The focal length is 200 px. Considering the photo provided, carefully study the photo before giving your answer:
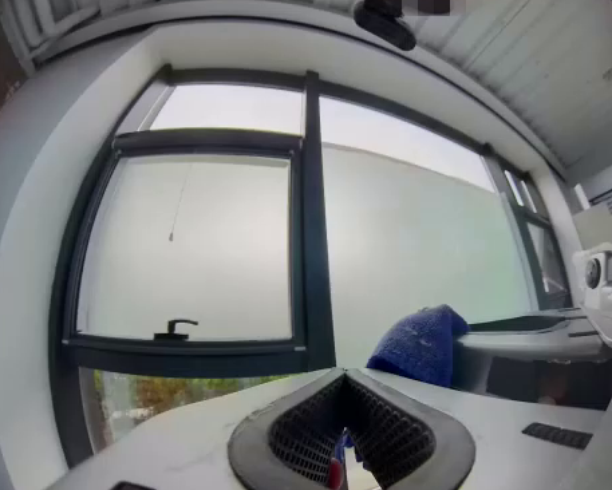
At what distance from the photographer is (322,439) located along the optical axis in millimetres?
72

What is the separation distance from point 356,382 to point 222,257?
74.0 cm

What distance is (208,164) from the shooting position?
0.902 metres

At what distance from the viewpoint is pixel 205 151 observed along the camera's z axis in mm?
900

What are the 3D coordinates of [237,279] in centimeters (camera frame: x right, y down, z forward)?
(-24.8, 11.9, 71.9)

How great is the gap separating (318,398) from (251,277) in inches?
27.04

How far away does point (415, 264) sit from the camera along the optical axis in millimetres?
850

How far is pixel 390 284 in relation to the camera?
31.07 inches

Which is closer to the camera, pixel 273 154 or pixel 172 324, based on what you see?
pixel 172 324

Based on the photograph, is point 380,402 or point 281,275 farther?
point 281,275

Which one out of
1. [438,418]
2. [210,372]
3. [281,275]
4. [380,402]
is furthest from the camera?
[281,275]

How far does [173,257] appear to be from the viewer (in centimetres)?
71.7

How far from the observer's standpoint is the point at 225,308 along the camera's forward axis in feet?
2.205

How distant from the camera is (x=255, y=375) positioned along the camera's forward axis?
55.1 cm

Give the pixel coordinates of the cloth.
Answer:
(422, 342)

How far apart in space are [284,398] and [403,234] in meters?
0.963

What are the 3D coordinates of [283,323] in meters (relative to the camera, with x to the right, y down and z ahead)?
(-0.085, 0.272, 0.679)

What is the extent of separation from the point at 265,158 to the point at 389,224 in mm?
659
